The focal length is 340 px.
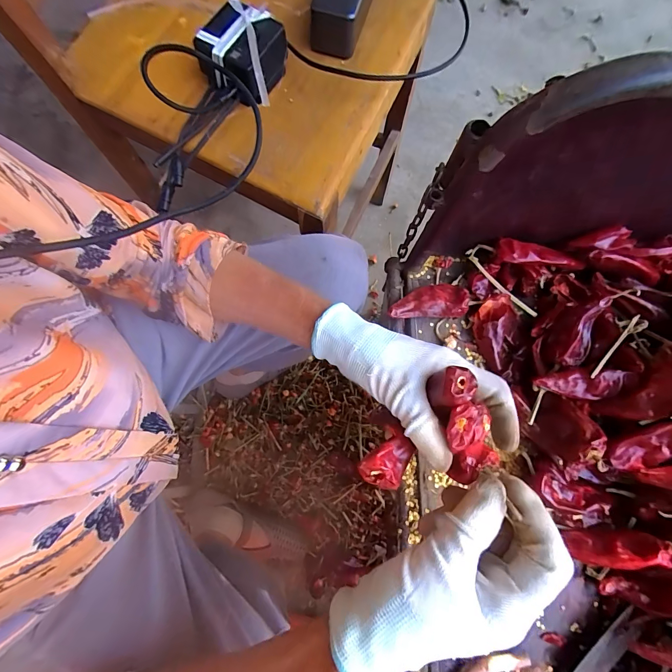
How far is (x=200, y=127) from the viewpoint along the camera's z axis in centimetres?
38.2

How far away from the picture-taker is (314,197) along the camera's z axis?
0.387 meters

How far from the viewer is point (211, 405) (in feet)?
2.329

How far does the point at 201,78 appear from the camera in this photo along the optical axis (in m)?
0.412

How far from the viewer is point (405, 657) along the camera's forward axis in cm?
19.8

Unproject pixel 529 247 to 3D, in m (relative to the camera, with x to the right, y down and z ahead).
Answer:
(0.186, -0.085, 0.331)

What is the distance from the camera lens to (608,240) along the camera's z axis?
32.1 cm

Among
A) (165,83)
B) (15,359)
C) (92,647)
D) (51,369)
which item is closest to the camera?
(15,359)

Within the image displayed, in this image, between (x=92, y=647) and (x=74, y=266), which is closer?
(x=74, y=266)

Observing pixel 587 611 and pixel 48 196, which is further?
pixel 587 611

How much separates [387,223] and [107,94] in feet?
2.005

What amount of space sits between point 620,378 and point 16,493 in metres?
0.464

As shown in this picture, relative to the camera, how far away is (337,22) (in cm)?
39.7

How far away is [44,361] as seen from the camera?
0.790ft

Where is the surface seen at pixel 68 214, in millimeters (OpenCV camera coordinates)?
(-193, -88, 249)

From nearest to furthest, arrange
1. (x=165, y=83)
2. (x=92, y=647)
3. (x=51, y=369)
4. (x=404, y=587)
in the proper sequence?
1. (x=404, y=587)
2. (x=51, y=369)
3. (x=92, y=647)
4. (x=165, y=83)

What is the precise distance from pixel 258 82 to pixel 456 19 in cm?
107.3

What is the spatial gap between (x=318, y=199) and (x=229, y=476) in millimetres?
560

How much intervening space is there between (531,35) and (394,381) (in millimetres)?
1423

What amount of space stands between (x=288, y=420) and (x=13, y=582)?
465 millimetres

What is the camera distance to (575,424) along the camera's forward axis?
0.929ft

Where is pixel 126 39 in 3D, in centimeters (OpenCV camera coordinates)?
(-25.9, -36.6, 42.6)

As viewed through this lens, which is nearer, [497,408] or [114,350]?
[497,408]
